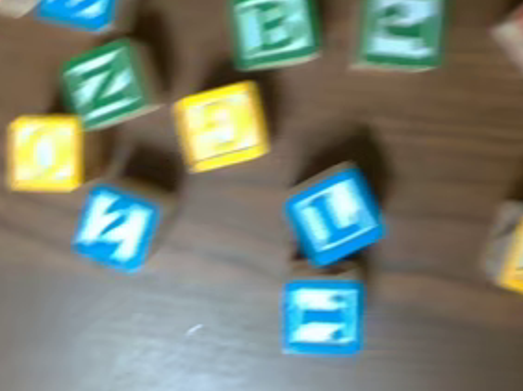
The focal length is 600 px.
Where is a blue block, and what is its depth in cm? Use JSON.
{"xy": [319, 301], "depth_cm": 23.9}
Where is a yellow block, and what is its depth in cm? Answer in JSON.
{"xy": [217, 113], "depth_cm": 23.9}
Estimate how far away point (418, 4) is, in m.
0.228
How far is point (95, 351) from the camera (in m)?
0.285
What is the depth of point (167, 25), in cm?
27.0
